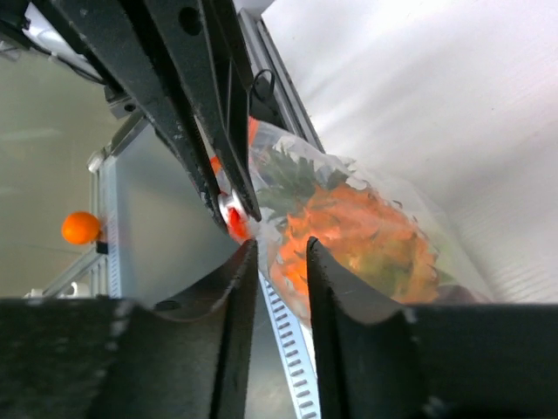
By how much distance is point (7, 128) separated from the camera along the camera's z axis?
3.070 ft

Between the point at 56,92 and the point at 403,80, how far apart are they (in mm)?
1063

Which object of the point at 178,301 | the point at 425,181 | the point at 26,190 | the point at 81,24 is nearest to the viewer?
the point at 178,301

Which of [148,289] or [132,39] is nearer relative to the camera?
[132,39]

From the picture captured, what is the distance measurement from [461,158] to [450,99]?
0.07 m

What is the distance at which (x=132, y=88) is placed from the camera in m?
0.14

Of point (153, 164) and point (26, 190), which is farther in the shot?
point (26, 190)

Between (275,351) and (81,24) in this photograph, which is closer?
(81,24)

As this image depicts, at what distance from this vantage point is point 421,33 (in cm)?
41.6

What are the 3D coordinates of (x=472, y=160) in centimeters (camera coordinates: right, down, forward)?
(19.4, -5.2, 34.4)

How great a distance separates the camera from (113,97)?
0.20 metres

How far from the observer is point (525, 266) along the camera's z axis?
0.972 feet

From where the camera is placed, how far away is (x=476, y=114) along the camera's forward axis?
1.159 feet

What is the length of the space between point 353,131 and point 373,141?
34mm

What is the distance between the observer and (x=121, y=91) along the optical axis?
0.630 ft

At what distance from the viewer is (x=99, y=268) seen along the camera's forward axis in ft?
2.39

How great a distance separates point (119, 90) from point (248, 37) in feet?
1.58

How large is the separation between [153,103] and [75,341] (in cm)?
12.6

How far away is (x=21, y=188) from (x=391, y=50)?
41.62 inches

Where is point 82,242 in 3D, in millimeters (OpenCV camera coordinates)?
(-432, 67, 728)

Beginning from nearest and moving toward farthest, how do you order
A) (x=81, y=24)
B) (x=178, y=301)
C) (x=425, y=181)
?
(x=178, y=301) < (x=81, y=24) < (x=425, y=181)

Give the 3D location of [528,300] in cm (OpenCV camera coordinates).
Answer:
(21.1, 7.7, 28.9)

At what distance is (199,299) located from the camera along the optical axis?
0.08 metres
